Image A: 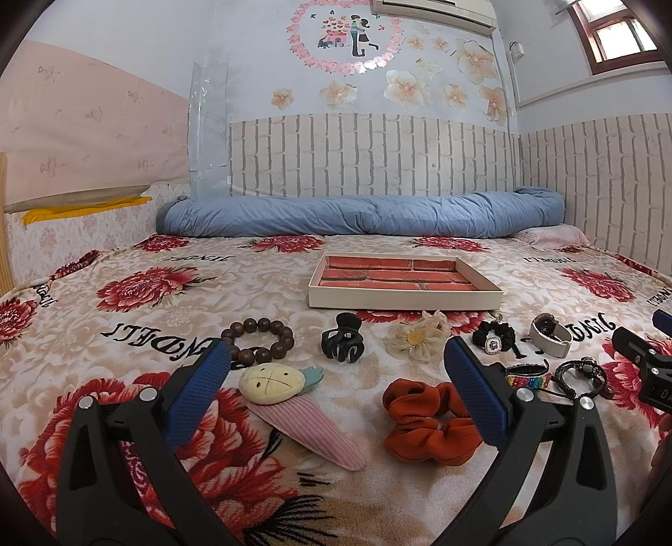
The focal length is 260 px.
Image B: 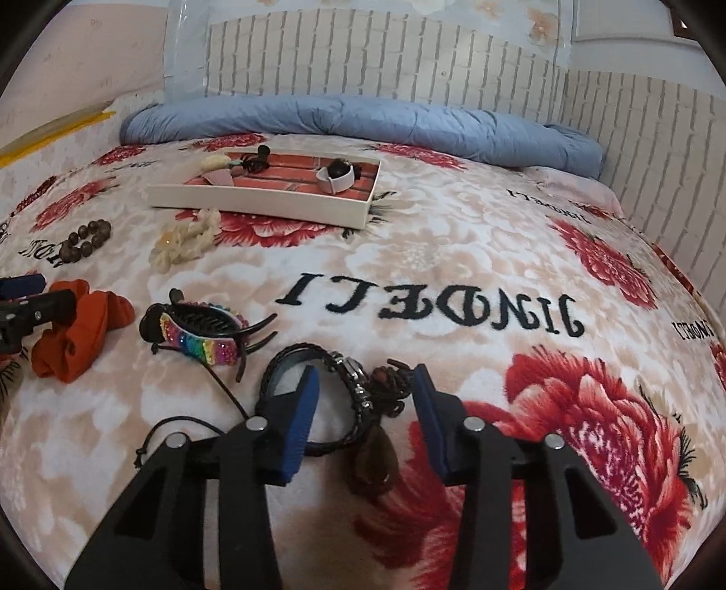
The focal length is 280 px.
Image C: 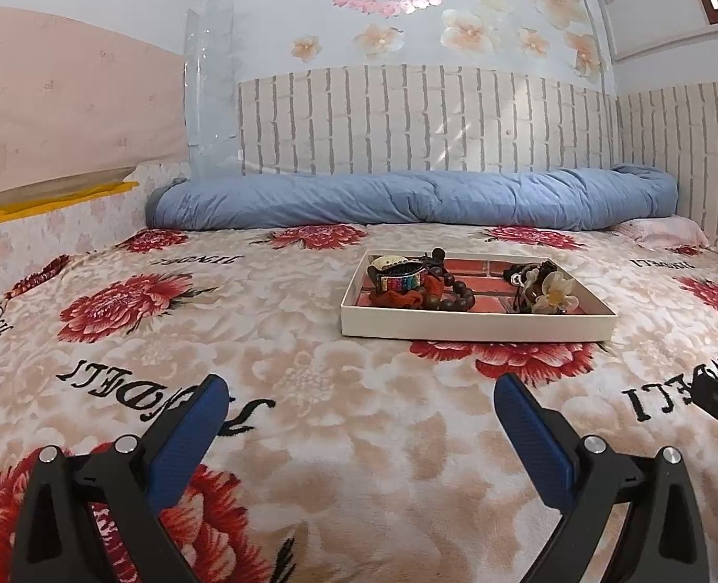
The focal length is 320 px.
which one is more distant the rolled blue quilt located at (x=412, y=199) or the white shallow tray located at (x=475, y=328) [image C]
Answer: the rolled blue quilt
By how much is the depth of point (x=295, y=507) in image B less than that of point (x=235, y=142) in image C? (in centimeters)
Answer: 118.1 cm
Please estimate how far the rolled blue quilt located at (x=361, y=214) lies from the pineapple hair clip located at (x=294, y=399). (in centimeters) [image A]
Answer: 88.6 cm
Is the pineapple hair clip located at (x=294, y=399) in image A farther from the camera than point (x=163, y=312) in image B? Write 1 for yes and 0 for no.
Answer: 1
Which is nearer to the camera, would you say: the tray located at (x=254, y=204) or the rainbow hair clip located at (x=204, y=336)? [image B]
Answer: the rainbow hair clip
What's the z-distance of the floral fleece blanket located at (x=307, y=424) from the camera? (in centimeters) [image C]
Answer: 22.7 cm
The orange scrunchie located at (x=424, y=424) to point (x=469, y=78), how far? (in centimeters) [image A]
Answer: 182.3 cm
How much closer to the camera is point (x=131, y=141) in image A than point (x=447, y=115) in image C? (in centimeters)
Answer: 42.1 cm
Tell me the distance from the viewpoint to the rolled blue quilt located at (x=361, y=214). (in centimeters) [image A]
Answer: 100.7 cm
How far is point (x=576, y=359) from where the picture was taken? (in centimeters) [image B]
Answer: 17.9 cm
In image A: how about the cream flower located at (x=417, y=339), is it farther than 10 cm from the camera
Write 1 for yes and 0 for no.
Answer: 1
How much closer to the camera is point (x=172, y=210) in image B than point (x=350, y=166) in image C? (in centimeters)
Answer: 98.9 cm
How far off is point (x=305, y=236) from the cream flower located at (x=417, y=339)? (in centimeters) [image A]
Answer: 75.0 cm
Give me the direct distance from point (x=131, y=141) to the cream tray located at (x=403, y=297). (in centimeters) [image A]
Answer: 121.0 cm
